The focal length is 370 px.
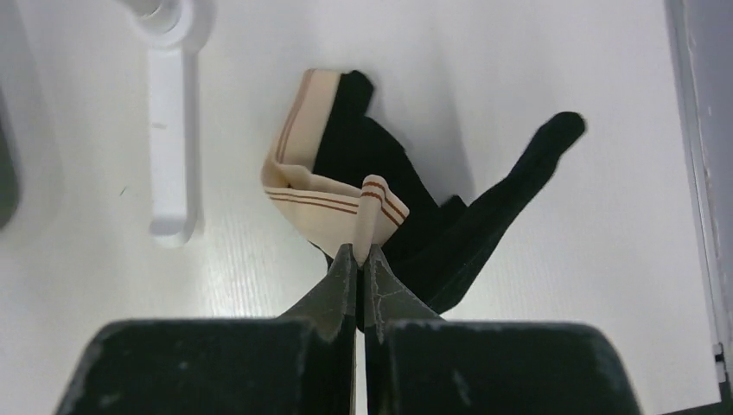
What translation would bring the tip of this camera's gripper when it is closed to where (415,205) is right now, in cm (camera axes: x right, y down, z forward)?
(4.4, -2.0, 16.7)

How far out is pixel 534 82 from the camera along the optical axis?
1.085 feet

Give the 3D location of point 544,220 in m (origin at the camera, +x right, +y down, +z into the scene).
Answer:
(0.164, 0.011, 0.339)

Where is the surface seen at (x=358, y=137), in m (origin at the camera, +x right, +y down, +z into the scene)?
(-0.005, -0.059, 0.311)

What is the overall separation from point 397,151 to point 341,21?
0.403 feet

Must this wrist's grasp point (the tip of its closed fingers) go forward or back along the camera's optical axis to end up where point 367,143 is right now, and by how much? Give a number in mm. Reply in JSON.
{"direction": "forward", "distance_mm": 162}

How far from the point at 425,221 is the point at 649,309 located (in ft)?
0.771

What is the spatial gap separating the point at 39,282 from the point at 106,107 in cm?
16.3

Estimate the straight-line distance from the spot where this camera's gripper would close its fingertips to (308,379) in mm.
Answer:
112

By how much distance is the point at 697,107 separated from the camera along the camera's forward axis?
349 millimetres

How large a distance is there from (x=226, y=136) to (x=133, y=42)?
0.110 m

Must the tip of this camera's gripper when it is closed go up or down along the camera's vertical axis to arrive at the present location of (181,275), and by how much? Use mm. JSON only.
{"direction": "down", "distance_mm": 42}

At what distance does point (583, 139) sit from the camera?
0.336 m

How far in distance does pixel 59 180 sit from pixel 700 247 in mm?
584

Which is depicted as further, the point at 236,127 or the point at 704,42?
the point at 704,42

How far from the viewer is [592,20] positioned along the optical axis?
12.99 inches

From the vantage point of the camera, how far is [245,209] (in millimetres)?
326

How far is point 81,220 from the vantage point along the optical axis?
320 mm

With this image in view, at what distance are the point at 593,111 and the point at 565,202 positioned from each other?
0.280 feet

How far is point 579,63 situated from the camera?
332 millimetres

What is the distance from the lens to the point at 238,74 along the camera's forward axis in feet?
1.046

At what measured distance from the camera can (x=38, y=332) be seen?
1.064 ft

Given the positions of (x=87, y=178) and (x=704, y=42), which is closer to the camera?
(x=87, y=178)

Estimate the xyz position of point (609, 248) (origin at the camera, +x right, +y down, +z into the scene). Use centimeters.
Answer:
(22.7, 3.7, 34.4)
